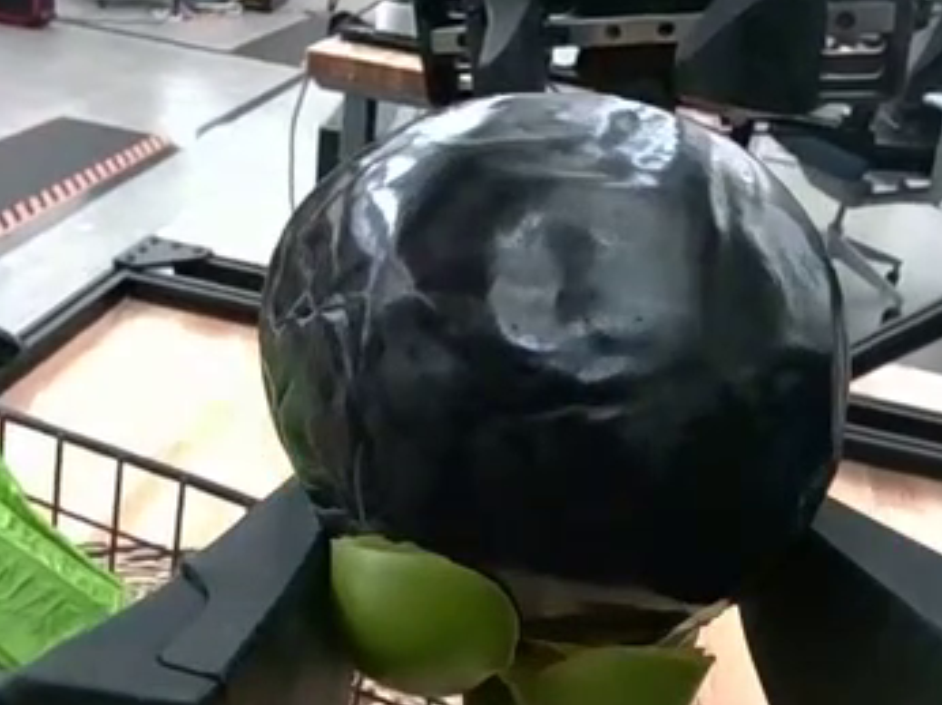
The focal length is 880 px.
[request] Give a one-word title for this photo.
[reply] Grasp
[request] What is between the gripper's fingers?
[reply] A shiny, dark, rounded object
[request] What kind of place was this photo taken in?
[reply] It looks like an indoor workshop or lab with a smooth grey floor.
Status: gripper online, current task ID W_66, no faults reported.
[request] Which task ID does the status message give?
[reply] The status message gives the task ID as W_66.
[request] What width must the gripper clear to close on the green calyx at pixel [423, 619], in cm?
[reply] Roughly 1.3 cm.
